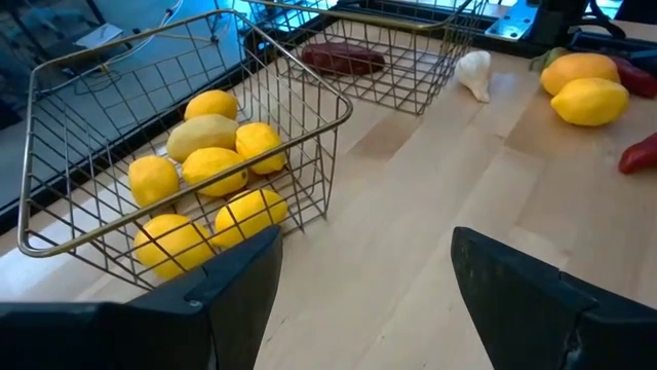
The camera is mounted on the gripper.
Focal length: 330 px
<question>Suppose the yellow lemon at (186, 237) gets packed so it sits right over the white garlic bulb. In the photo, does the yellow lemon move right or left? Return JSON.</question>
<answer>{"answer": "right"}</answer>
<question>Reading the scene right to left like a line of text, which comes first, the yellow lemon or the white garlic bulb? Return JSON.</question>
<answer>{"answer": "the white garlic bulb"}</answer>
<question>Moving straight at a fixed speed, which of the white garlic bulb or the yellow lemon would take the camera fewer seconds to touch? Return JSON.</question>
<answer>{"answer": "the yellow lemon"}</answer>
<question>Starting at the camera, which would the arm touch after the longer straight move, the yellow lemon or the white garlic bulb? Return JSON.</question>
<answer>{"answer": "the white garlic bulb"}</answer>
